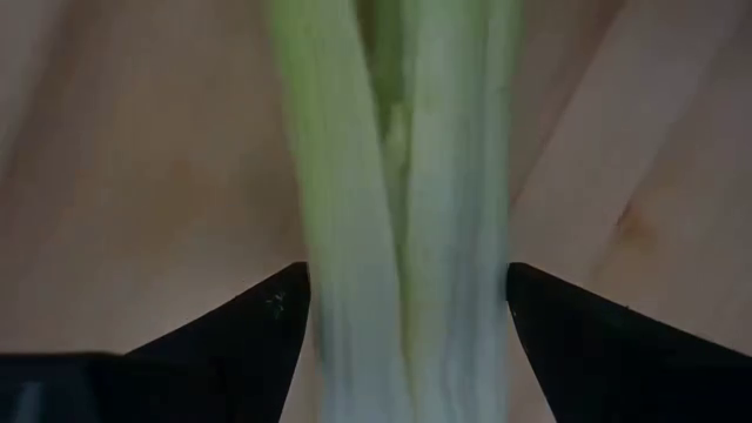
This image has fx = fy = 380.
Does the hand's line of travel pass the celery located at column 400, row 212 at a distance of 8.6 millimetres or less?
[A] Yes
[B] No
[B] No
